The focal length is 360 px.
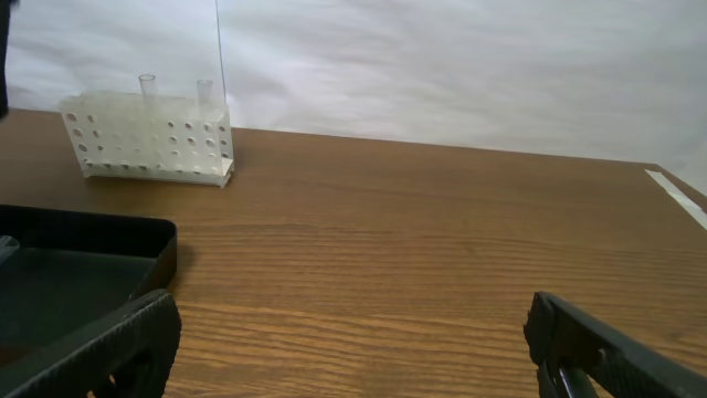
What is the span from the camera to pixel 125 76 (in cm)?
57.4

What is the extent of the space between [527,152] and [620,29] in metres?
0.216

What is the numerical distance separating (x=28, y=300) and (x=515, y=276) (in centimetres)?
43.2

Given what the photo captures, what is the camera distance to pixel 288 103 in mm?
594

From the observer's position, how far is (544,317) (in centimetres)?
8.5

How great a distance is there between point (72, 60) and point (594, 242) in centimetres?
79.0

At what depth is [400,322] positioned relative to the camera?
0.995 ft

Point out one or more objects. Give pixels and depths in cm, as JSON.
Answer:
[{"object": "rack", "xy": [149, 137], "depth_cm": 42.9}, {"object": "pale wall", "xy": [442, 66], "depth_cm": 55.9}]

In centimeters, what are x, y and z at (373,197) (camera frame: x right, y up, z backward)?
(2.6, 0.7, -46.9)

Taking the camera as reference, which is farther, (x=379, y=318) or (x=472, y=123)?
(x=472, y=123)

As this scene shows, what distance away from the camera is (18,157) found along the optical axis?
1.545ft

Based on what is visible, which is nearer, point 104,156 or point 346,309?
point 346,309

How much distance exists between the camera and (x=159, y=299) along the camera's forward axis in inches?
3.52

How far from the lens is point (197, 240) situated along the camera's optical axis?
1.206 feet

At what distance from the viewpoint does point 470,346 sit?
0.950ft

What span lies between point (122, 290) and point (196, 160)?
0.621 ft

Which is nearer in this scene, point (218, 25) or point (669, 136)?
point (218, 25)

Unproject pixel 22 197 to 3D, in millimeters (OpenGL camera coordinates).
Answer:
(-373, 6, -402)
